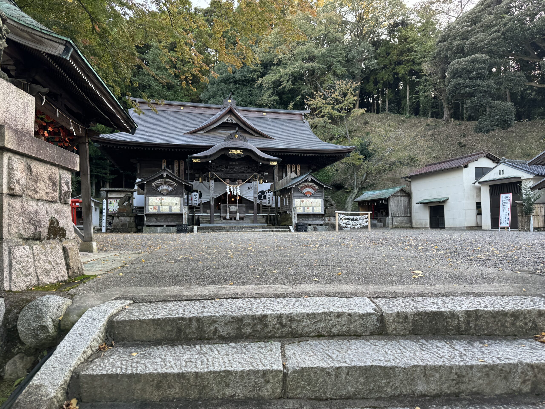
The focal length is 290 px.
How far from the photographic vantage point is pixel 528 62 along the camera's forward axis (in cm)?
2612

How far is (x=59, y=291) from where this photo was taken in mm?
2191

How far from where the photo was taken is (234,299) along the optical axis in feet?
6.97

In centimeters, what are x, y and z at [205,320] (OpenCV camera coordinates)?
(-41, 70, 176)

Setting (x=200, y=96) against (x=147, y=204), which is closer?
(x=147, y=204)

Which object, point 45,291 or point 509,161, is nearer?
point 45,291

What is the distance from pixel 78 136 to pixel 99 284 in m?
3.88

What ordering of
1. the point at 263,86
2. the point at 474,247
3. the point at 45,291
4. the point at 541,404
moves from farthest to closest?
1. the point at 263,86
2. the point at 474,247
3. the point at 45,291
4. the point at 541,404

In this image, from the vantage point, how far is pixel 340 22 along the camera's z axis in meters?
28.6

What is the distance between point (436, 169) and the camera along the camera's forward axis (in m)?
17.4

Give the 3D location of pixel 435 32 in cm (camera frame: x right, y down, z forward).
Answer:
(1779, -1869, 3156)

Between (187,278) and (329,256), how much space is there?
2471 millimetres

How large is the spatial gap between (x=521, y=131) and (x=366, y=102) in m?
18.8

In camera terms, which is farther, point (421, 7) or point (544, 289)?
point (421, 7)

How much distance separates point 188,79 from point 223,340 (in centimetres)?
583

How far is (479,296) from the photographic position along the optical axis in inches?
86.9

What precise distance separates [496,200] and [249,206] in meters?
12.8

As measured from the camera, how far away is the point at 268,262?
4.14 metres

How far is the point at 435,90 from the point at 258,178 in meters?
26.2

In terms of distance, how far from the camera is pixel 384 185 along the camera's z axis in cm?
2372

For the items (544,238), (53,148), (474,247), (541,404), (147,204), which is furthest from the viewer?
(147,204)

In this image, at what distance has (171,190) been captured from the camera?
41.8 ft

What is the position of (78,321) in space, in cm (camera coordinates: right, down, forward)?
(-117, 71, 174)
